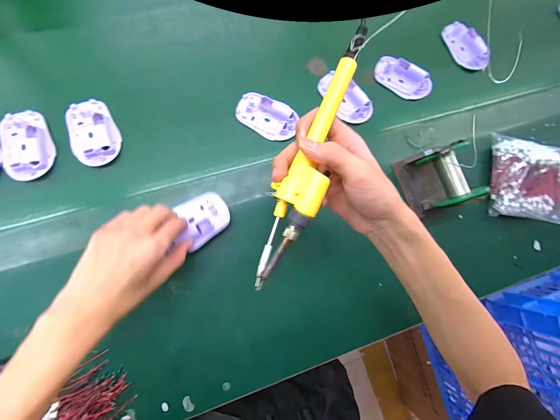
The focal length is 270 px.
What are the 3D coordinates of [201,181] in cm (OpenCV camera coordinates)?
(-11.3, -4.1, 38.4)

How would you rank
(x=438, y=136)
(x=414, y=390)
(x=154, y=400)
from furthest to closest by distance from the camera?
(x=414, y=390), (x=438, y=136), (x=154, y=400)

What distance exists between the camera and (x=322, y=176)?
224 millimetres

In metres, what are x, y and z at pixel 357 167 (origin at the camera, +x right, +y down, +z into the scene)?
(0.064, -0.035, 0.219)

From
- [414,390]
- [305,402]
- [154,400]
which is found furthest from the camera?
[414,390]

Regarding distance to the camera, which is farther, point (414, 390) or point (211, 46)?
point (414, 390)

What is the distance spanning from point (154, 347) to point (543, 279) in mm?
698

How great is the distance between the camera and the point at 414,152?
43.1 centimetres

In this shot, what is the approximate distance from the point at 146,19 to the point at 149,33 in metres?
0.024

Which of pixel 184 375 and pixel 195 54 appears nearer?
pixel 184 375

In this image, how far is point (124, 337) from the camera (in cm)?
34.6

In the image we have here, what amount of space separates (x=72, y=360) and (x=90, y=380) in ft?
0.459

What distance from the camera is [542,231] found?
43.3 centimetres

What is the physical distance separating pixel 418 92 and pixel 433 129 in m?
0.068

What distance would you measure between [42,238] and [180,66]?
312 millimetres

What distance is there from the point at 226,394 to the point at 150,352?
11.6 centimetres

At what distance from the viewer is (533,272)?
432 millimetres

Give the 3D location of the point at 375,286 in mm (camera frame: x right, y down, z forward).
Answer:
(145, 116, 403)

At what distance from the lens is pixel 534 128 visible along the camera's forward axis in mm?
460

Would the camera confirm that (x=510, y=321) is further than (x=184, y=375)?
Yes

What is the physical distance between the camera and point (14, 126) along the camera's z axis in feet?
1.172

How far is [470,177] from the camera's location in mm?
458

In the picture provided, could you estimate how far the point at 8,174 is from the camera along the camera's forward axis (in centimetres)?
35.1
